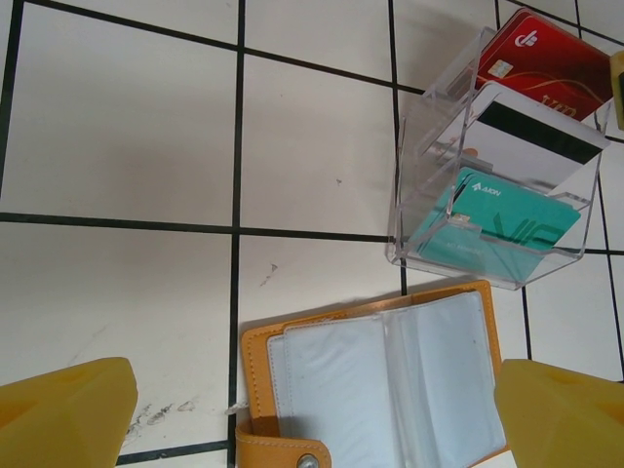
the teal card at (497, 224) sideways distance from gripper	Right 104 millimetres
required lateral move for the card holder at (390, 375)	Right
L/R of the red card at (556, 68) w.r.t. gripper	Right
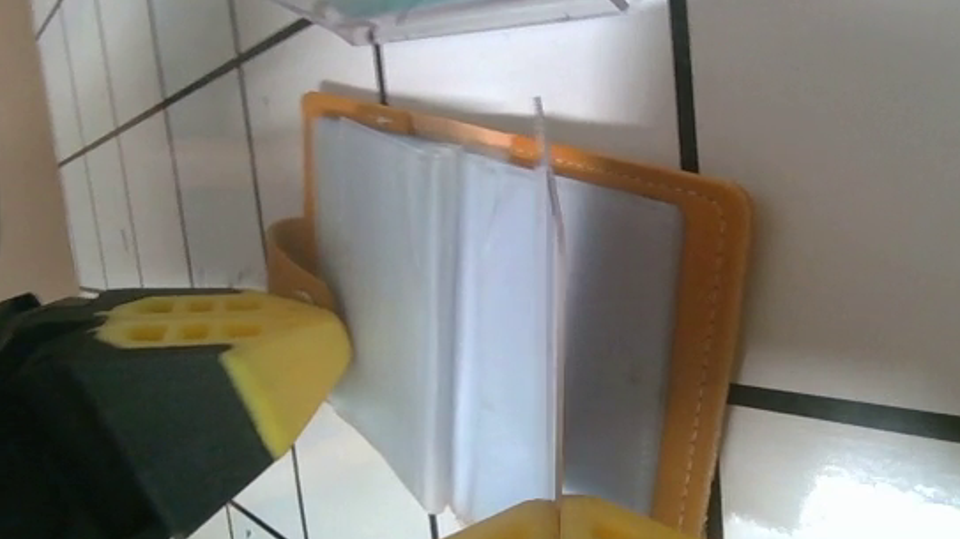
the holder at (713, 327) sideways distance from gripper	Right 27 millimetres
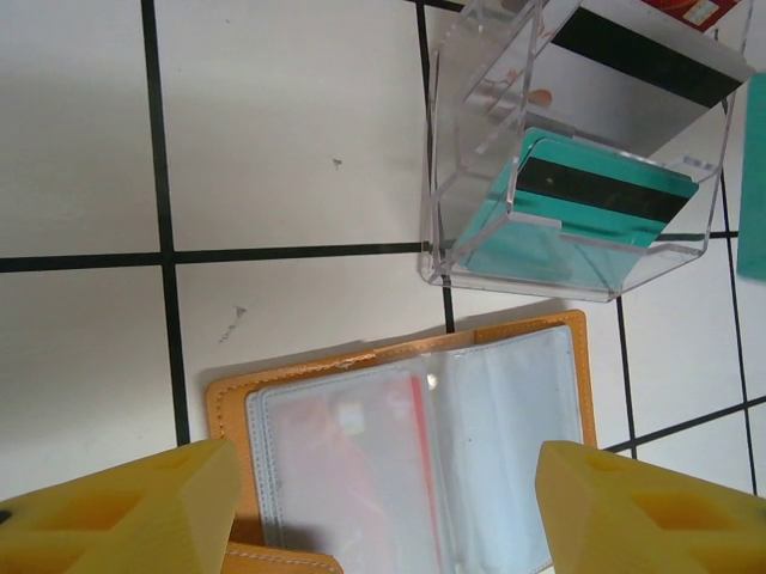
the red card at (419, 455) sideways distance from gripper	Right 12 millimetres
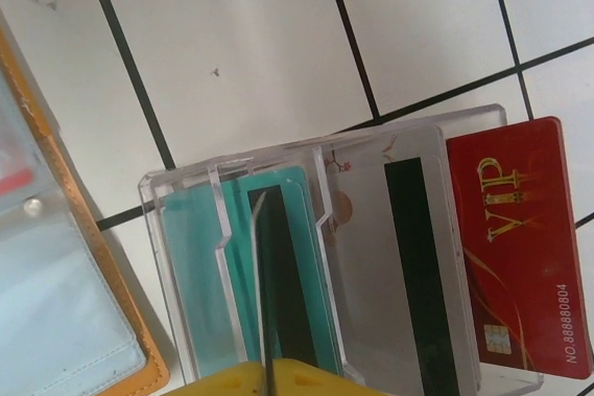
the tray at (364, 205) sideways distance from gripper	Right 34 millimetres
